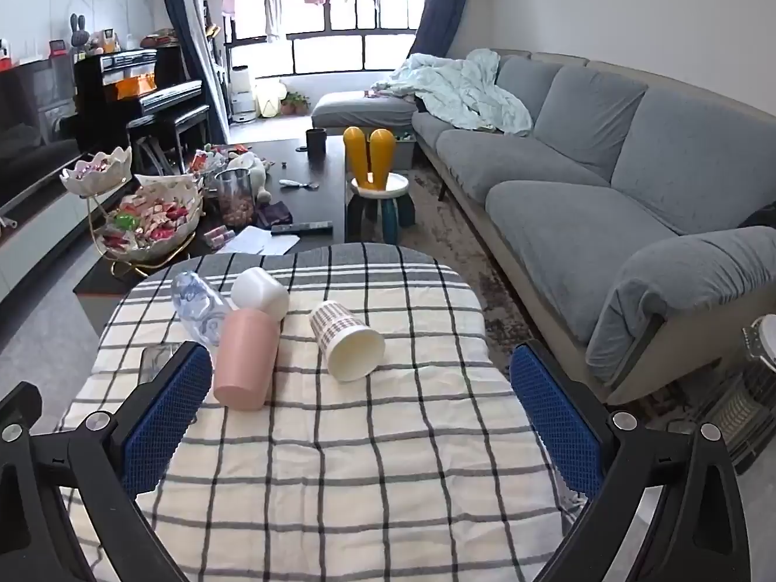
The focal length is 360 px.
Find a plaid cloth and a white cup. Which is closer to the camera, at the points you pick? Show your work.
Plaid cloth: pixel (408, 478), depth ≈ 29.4 cm
White cup: pixel (353, 349), depth ≈ 39.1 cm
Depths: 29.4 < 39.1
Closer to the camera: plaid cloth
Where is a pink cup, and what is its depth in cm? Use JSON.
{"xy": [249, 336], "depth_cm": 38.8}
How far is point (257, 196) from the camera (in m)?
1.029
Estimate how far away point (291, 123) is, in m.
4.007
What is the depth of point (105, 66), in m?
1.781
